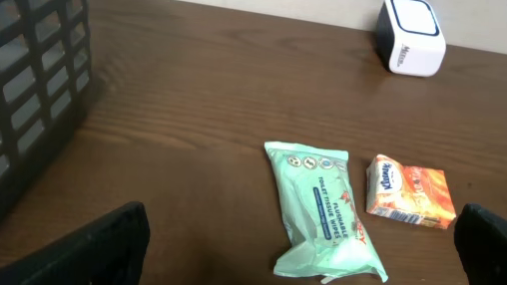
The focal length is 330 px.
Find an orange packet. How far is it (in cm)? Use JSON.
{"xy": [409, 195], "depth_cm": 28.7}
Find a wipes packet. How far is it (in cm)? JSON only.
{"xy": [331, 251], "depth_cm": 23.2}
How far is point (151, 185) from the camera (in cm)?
27.6
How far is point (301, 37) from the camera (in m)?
0.551
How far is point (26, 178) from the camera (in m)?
0.244
